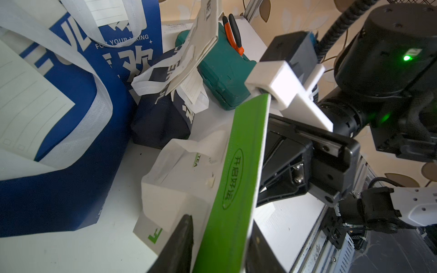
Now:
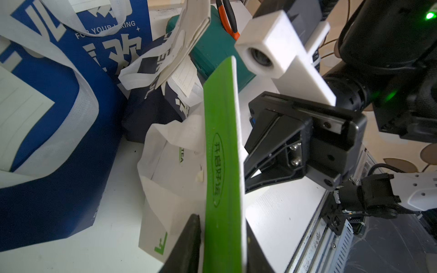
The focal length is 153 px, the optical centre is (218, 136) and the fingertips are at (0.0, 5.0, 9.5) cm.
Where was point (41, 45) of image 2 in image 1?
[71, 54]
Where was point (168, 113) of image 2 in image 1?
[176, 118]
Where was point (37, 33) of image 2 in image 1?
[68, 43]
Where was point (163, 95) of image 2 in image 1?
[171, 101]
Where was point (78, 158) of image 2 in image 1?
[91, 155]
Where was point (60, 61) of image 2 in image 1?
[85, 68]
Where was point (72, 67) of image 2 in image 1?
[94, 73]
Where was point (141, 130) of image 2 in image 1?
[149, 133]
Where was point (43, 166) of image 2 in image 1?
[62, 160]
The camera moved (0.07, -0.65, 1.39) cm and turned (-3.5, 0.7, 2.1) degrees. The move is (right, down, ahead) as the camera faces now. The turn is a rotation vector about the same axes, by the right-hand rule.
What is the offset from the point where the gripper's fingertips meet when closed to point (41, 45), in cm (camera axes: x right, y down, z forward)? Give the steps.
Same point in image 1: (71, 54)
Lens distortion: small
With the camera's turn undone = (71, 54) rotated by (3.5, -0.7, -2.1) degrees = (59, 46)
Shift in x = 59 − 41 = 18 px
Pixels from centre = 59 − 218 = -159 px
Depth = (focal length × move right − pixels from centre × move ahead) / shift = (153 × 0.07 − (-159) × 1.39) / 18 = (10.71 − (-221.01)) / 18 = 231.72 / 18 = 12.9 cm
Right of the camera ≈ -14.9 cm
Down from the camera ≈ -7.2 cm
From the fingertips = (right, down, depth) − fingertips = (-14.9, -7.2, 12.9) − (0.0, 5.0, 9.5) = (-14.9, -12.2, 3.4) cm
Between the fingers? no
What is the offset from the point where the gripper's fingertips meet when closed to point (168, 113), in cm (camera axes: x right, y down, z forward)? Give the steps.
Same point in image 1: (176, 118)
Lens distortion: small
With the camera's turn undone = (176, 118) rotated by (3.5, -0.7, -2.1) degrees = (173, 110)
Shift in x = 173 − 168 = 5 px, too small to triangulate
Estimated depth ≈ 21.3 cm
Right of the camera ≈ -6.9 cm
Down from the camera ≈ -3.0 cm
From the fingertips = (right, down, depth) − fingertips = (-6.9, -3.0, 21.3) − (0.0, 5.0, 9.5) = (-6.9, -8.0, 11.8) cm
Between the fingers? no
